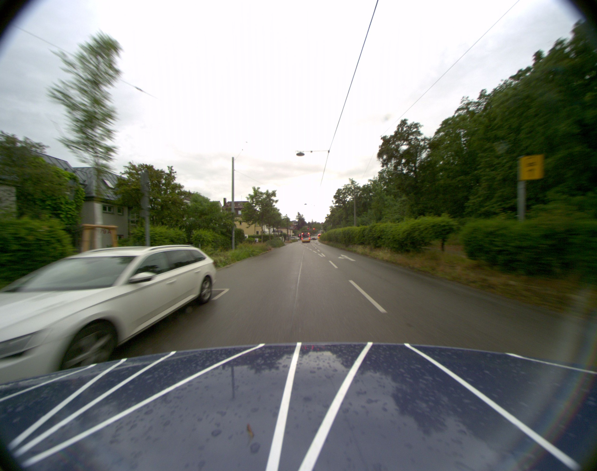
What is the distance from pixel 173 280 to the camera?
404cm

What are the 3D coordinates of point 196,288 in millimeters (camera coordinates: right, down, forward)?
(-2337, 1151, 4748)

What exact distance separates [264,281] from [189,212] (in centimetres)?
1749

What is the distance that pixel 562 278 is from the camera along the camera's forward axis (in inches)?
183

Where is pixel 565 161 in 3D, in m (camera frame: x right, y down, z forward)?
(13.12, -3.78, 10.36)

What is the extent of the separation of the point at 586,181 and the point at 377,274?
10.5m

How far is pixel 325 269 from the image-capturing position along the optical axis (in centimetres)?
1058

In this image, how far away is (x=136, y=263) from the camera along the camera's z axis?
3525 mm

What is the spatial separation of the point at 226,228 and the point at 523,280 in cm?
2198

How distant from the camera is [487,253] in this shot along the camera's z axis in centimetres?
602

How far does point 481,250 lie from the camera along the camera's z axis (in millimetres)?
6235

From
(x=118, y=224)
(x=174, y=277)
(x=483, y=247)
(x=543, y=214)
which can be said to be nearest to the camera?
(x=174, y=277)

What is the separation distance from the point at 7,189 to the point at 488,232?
84.5 ft

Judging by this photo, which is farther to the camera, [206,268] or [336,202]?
[336,202]

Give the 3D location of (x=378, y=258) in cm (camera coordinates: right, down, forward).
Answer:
(533, 137, 1420)

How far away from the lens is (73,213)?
16.6 m

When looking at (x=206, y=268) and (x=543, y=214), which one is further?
(x=543, y=214)

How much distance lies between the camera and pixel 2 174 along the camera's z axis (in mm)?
11289

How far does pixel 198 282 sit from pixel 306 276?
4.89m

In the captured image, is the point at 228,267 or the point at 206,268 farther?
the point at 228,267

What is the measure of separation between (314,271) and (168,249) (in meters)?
9.18

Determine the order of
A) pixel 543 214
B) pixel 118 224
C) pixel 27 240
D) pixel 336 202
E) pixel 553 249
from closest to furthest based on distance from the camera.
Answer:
pixel 553 249 → pixel 27 240 → pixel 543 214 → pixel 118 224 → pixel 336 202

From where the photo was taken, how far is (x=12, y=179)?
498 inches
